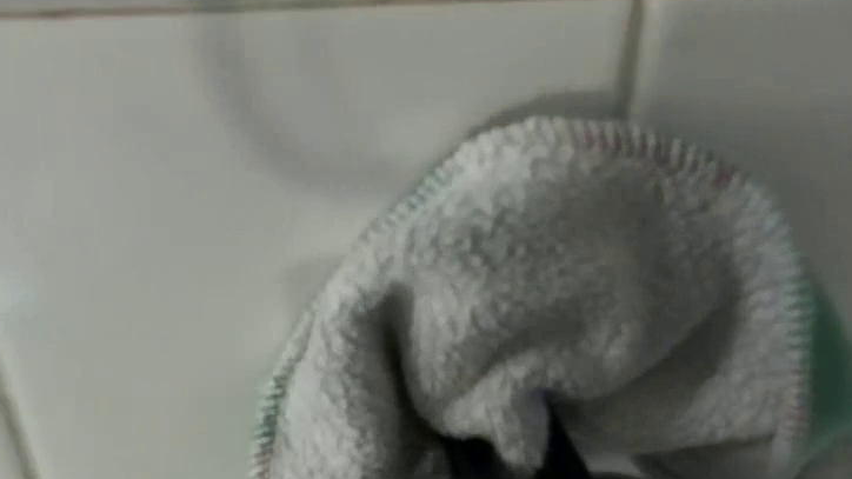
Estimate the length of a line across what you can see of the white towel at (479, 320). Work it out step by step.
Actual span ≈ 9.7 cm
Edge pixels: (291, 335), (825, 295)
Span in the image = √((825 − 291)² + (335 − 295)²) = 535 px
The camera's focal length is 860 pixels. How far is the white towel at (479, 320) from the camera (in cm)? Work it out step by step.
Distance from the camera = focal length × actual span ÷ span in the image = 860 × 9.7 ÷ 535 = 15.6 cm
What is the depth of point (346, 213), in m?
0.142
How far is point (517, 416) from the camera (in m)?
0.146
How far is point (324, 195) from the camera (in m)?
0.140
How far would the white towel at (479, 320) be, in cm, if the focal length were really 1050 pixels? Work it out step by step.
Distance from the camera = focal length × actual span ÷ span in the image = 1050 × 9.7 ÷ 535 = 19.0 cm
